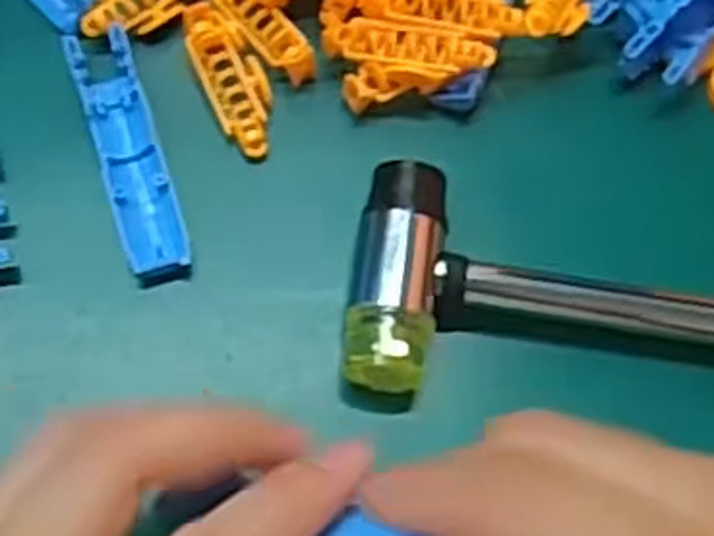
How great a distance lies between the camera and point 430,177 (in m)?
0.336

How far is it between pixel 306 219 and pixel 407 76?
5.2cm

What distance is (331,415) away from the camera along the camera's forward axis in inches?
13.09

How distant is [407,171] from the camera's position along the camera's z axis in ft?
1.097

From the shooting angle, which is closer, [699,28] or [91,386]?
[91,386]

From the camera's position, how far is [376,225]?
1.082 ft

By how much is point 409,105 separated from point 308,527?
6.38 inches

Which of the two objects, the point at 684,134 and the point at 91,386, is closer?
the point at 91,386

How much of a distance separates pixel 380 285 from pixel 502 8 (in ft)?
0.302

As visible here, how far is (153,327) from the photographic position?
0.334m

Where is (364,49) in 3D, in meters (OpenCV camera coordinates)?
(0.002, -0.065, 0.348)

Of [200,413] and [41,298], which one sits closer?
[200,413]

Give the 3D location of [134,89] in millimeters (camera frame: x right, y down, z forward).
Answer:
(-67, -54, 350)

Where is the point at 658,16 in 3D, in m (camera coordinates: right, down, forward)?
(0.089, -0.074, 0.352)

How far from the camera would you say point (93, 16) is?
348mm

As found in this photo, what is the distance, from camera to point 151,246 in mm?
332

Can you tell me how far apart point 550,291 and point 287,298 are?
7.4 centimetres

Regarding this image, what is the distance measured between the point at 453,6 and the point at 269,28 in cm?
5.6

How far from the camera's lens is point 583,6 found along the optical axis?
355mm

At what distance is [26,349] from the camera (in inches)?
12.88

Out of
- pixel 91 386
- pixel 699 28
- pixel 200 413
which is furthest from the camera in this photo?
pixel 699 28

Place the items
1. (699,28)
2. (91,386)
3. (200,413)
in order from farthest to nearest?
(699,28) > (91,386) > (200,413)

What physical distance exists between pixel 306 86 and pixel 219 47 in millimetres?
30
